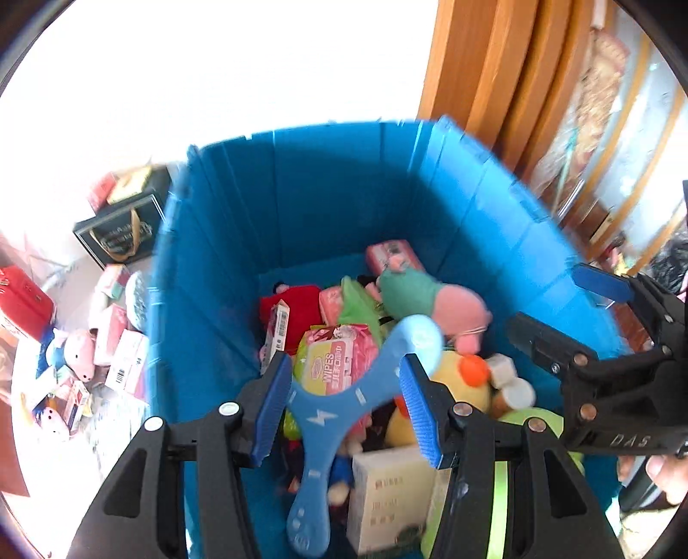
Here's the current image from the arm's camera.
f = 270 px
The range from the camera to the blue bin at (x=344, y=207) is 44.3 cm.
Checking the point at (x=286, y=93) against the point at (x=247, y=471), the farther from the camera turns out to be the point at (x=286, y=93).
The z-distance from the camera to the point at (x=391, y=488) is 17.7 cm.
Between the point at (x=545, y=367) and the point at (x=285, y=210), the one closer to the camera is the point at (x=545, y=367).
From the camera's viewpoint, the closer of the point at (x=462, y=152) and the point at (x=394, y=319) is the point at (x=462, y=152).
